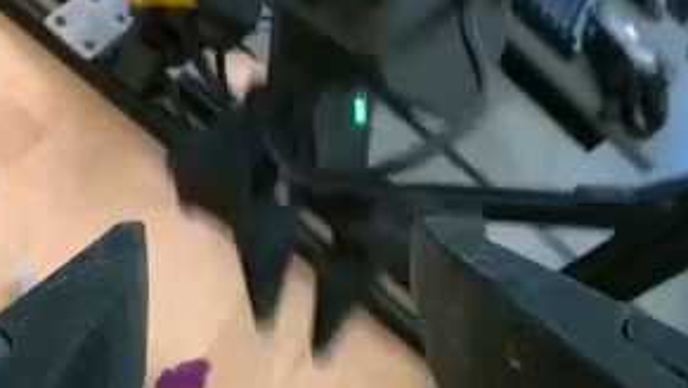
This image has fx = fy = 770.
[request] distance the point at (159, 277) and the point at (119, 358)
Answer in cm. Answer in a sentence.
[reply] The distance of the point at (159, 277) from the point at (119, 358) is about 48.3 centimeters.
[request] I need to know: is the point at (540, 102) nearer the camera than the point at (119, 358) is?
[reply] no
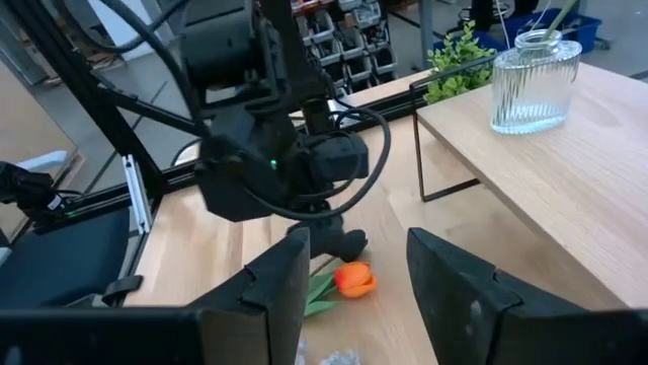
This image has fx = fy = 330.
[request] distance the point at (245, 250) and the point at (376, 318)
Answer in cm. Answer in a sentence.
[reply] The distance of the point at (245, 250) from the point at (376, 318) is about 22.6 centimeters.
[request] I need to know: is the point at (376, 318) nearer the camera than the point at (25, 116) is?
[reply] yes
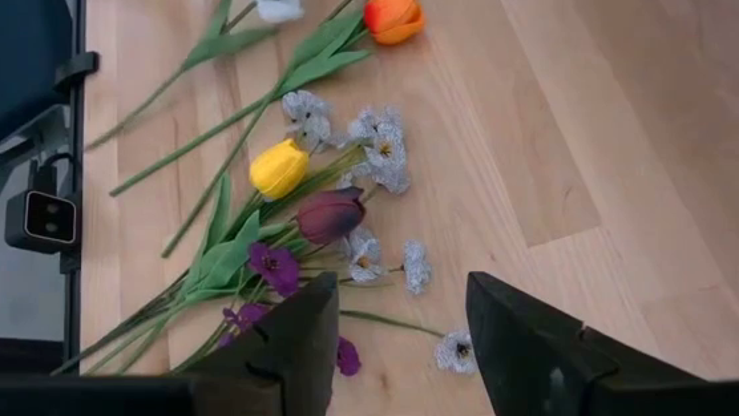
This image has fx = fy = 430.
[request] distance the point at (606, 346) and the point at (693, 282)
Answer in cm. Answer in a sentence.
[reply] The distance of the point at (606, 346) from the point at (693, 282) is about 23.8 centimeters.
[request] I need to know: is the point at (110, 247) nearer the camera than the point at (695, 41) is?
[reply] no
